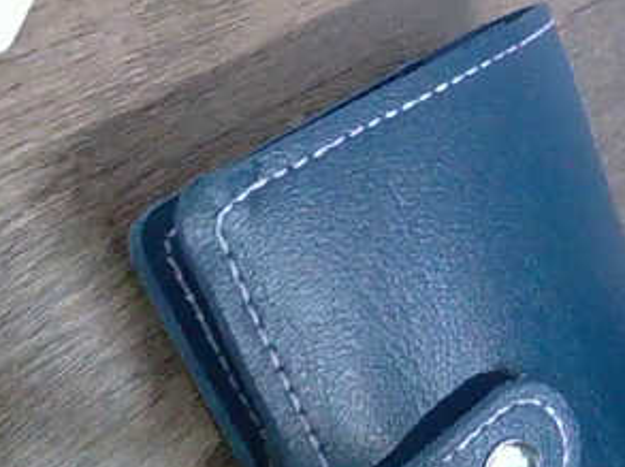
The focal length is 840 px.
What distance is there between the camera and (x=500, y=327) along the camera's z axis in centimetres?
11.4

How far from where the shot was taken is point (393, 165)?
105mm

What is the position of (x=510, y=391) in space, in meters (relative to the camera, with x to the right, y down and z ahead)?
(0.026, 0.021, 0.111)

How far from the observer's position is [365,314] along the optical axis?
102 mm

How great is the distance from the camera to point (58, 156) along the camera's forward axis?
0.102m

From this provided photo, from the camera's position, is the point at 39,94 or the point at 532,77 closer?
the point at 39,94

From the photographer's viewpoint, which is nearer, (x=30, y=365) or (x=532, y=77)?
(x=30, y=365)

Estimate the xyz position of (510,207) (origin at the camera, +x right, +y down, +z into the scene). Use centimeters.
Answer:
(2.7, -0.3, 11.6)

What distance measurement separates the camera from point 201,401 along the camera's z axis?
11.0 centimetres

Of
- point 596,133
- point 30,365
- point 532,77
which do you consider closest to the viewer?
point 30,365

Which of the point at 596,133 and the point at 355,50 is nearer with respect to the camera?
the point at 355,50

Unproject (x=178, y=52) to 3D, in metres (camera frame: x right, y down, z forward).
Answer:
(-0.018, -0.024, 0.112)

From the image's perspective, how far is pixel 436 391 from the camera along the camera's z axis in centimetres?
10.7

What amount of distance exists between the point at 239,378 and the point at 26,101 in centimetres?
4.2

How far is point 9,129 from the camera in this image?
98mm

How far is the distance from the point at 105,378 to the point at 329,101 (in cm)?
5.2

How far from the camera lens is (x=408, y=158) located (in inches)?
4.19

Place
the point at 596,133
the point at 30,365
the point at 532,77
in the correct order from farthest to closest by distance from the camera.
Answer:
the point at 596,133 → the point at 532,77 → the point at 30,365

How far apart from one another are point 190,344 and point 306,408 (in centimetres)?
1.6

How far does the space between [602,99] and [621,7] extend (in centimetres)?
2.0

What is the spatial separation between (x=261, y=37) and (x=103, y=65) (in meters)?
0.024

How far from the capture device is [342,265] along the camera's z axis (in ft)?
0.329

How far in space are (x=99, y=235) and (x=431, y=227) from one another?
42 millimetres
